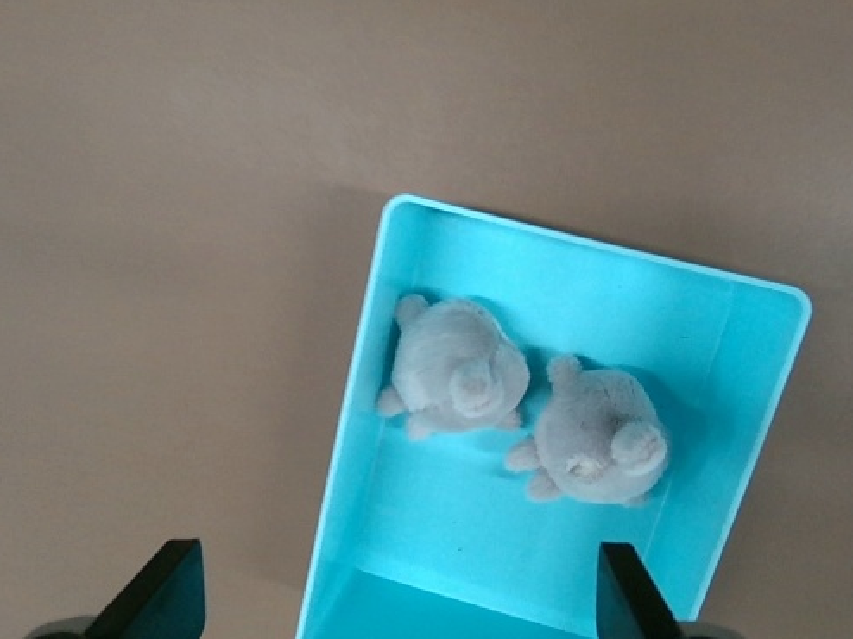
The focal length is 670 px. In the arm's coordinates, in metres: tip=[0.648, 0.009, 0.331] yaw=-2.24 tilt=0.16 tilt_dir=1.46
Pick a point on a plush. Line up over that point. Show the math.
Plush: pixel (458, 373)
Where the gripper would land: (481, 357)
Offset right in the picture ≈ -0.014 m
Offset up in the picture ≈ -0.008 m
Picture right, in the arm's axes = (cos(yaw), sin(yaw)) = (cos(-2.24), sin(-2.24)) = (-0.620, -0.784)
Picture up, in the arm's axes = (-sin(yaw), cos(yaw)) = (0.784, -0.620)
Move = offset right * picture right + offset up * picture up = -0.014 * (-0.620, -0.784) + (-0.008) * (0.784, -0.620) = (0.002, 0.016) m
New position = tip + move = (0.648, 0.009) + (0.002, 0.016) = (0.650, 0.025) m
Distance to move = sqrt(0.002^2 + 0.016^2) = 0.016 m
Already lined up (within 0.02 m)? 0.016 < 0.02, so yes
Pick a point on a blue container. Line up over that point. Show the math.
Blue container: pixel (449, 584)
Where the gripper would land: (481, 357)
Offset right in the picture ≈ -0.035 m
Offset up in the picture ≈ -0.206 m
Picture right, in the arm's axes = (cos(yaw), sin(yaw)) = (cos(-2.24), sin(-2.24)) = (-0.620, -0.784)
Picture up, in the arm's axes = (-sin(yaw), cos(yaw)) = (0.784, -0.620)
Move = offset right * picture right + offset up * picture up = -0.035 * (-0.620, -0.784) + (-0.206) * (0.784, -0.620) = (-0.140, 0.155) m
New position = tip + move = (0.648, 0.009) + (-0.140, 0.155) = (0.508, 0.164) m
Distance to move = sqrt((-0.140)^2 + 0.155^2) = 0.209 m
Already lined up (within 0.02 m)? 0.209 >= 0.02, so no
